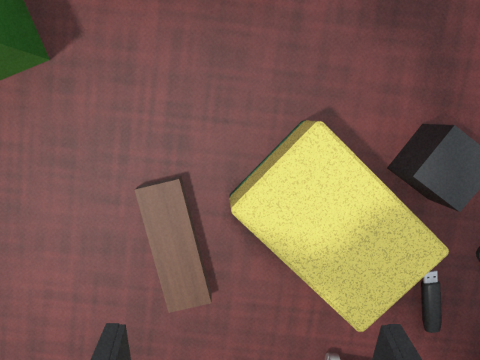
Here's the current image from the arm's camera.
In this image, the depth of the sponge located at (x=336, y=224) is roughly 20.0 centimetres.
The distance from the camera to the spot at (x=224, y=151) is 22.7 centimetres.
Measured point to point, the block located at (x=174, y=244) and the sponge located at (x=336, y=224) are 8.7 centimetres apart.
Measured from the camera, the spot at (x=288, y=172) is 19.4 centimetres away.
